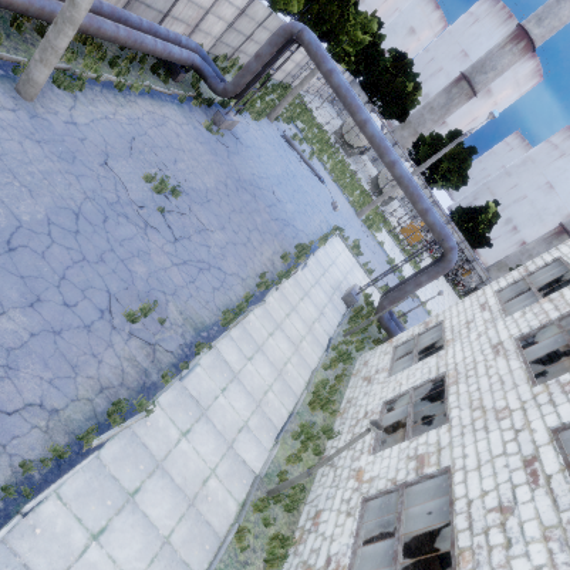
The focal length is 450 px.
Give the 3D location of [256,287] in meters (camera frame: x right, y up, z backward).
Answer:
(-1.04, -0.19, -15.92)

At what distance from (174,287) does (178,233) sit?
7.74 ft

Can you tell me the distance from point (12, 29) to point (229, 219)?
837 cm

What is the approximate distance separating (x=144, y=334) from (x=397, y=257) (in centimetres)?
3252

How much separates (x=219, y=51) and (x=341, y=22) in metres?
24.4

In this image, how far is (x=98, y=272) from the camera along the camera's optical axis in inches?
396

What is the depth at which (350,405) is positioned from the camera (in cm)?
1530

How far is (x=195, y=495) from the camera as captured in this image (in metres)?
8.44

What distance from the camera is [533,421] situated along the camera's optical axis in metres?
8.81

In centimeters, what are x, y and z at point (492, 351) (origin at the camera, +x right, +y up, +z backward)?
(544, -187, -1254)

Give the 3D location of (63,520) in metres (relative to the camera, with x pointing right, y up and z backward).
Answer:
(-3.37, -3.58, -6.16)

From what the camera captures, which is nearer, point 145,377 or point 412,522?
point 145,377

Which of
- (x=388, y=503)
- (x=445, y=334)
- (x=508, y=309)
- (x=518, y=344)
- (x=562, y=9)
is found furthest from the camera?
(x=562, y=9)

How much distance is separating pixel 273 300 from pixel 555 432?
9.89 metres

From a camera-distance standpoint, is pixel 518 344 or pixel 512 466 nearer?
pixel 512 466

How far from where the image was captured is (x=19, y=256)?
28.0ft

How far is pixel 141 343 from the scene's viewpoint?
32.1 feet

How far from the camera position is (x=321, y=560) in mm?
8572

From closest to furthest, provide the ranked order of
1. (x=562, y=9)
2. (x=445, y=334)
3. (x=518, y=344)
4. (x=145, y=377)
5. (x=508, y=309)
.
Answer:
(x=145, y=377) → (x=518, y=344) → (x=445, y=334) → (x=508, y=309) → (x=562, y=9)

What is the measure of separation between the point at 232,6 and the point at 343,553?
1049 inches

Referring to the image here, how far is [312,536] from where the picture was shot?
9556mm

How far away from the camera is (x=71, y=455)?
6906 millimetres

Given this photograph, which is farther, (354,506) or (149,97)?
(149,97)
